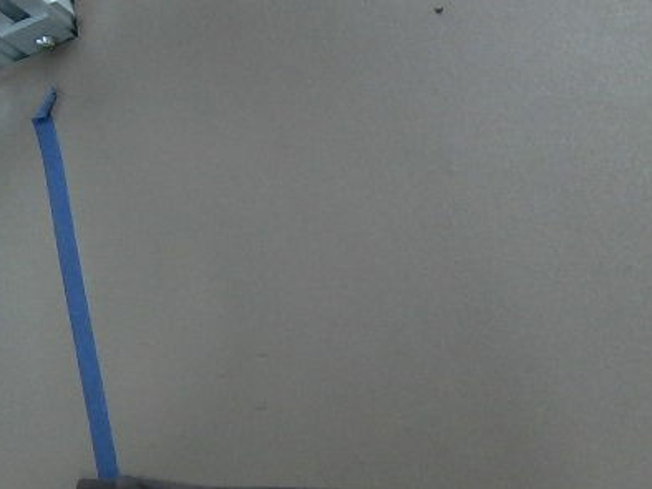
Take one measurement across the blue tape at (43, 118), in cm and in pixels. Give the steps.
Actual size ≈ 17.5 cm
Edge pixels: (43, 100), (105, 478)
Size in the image = √((105 − 43)² + (478 − 100)²) = 383 px
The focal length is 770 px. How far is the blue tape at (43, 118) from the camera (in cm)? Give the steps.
Depth = focal length × actual size / size in the image = 770 × 17.5 / 383 = 35.2 cm
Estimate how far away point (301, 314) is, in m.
0.31
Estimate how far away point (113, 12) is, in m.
0.35
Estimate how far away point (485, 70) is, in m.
0.30
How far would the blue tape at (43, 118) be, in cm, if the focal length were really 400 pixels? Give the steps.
Depth = focal length × actual size / size in the image = 400 × 17.5 / 383 = 18.3 cm
